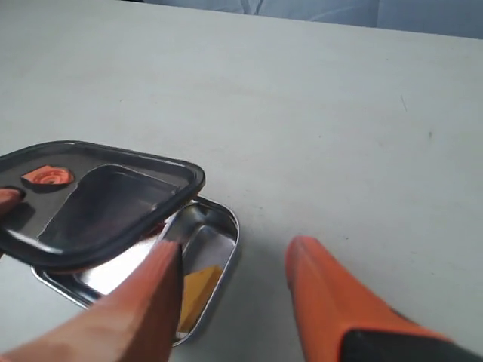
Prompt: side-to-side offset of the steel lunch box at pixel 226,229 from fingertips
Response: left: 1.3 cm

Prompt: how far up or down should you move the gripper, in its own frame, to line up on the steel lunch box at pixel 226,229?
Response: down: 15.3 cm

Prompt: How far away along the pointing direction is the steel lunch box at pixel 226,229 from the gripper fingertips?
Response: 28.3 cm

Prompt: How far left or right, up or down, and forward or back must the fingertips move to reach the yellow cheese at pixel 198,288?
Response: left: 4.1 cm, down: 18.4 cm, forward: 21.8 cm

